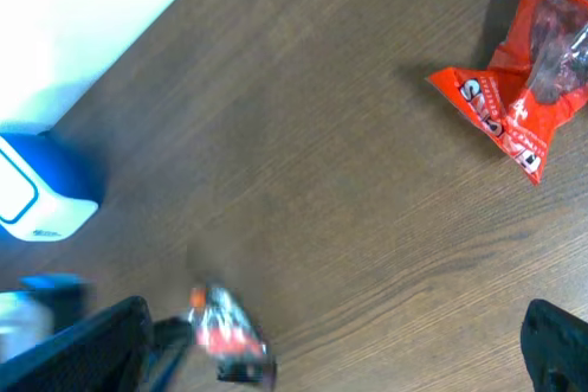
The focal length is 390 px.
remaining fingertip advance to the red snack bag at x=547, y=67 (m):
0.22
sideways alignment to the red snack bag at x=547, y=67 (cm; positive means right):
16
